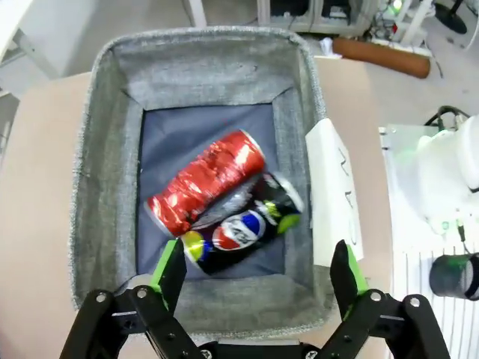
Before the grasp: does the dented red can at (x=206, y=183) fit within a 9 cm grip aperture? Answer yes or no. yes
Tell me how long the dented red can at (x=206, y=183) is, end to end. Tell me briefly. Best guess, 12.2 cm.
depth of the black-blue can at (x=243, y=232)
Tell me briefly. Somewhere near 25.1 cm.
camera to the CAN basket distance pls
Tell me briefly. Looks like 26.7 cm.
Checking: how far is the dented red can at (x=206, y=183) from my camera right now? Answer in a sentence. Its depth is about 25.5 cm.
